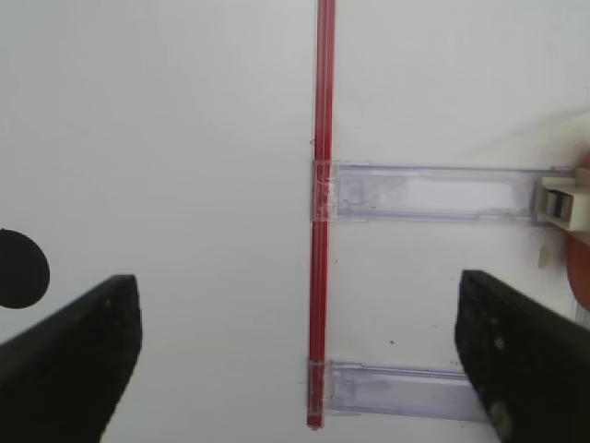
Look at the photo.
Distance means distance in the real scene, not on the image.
What's the as-the-crow-flies distance from the spot at pixel (562,353) to the spot at pixel (481,219)? Tell me briefly. 21.5 cm
What's the as-the-crow-flies distance from the spot at pixel (24,122) to the spot at pixel (508,92)? Tell me briefly. 30.6 cm
What's the as-the-crow-flies distance from the spot at pixel (535,254) to the spot at pixel (200,418)? Tell me briefly. 26.0 cm
Estimate the camera's range to the spot at pixel (481,219). Tell me briefly. Roughly 28.1 cm.
Between the spot at pixel (562,353) and the spot at pixel (24,122), which is at greater depth? Answer in a sentence. The farther one is the spot at pixel (24,122).
How far away from the viewer does the spot at pixel (512,99) sit? Tell me briefly. Close to 26.4 cm.
